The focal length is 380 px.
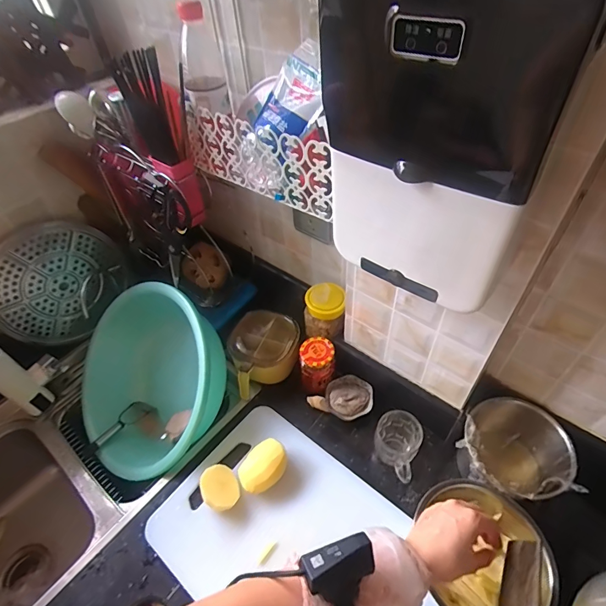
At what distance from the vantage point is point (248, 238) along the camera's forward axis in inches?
33.95

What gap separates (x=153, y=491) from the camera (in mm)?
686

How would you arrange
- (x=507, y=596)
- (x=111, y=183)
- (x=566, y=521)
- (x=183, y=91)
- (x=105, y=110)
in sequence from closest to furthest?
1. (x=507, y=596)
2. (x=183, y=91)
3. (x=105, y=110)
4. (x=111, y=183)
5. (x=566, y=521)

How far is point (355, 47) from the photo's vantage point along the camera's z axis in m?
0.335

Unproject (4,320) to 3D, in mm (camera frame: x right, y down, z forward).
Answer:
(-595, 36, 764)

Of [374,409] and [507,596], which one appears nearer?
[507,596]

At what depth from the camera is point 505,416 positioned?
624 millimetres

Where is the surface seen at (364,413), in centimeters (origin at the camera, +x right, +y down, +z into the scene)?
(11.8, 21.4, 73.9)

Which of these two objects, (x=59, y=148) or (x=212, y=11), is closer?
(x=212, y=11)

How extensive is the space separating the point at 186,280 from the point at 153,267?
0.096m

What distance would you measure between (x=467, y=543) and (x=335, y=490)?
0.260 metres

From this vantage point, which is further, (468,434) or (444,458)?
(444,458)

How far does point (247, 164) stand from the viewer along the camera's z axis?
0.571 meters

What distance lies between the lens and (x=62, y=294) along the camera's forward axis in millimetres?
830

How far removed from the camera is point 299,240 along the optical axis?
30.91 inches

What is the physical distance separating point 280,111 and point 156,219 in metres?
0.307

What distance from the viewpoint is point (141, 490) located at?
705mm

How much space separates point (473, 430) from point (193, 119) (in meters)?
0.656

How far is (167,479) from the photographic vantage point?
70.0 centimetres

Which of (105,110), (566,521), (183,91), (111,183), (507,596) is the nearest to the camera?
(507,596)

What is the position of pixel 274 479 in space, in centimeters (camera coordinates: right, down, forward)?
(-4.8, 29.8, 64.7)

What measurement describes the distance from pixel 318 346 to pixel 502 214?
1.524ft

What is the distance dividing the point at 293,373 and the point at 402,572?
0.449 m
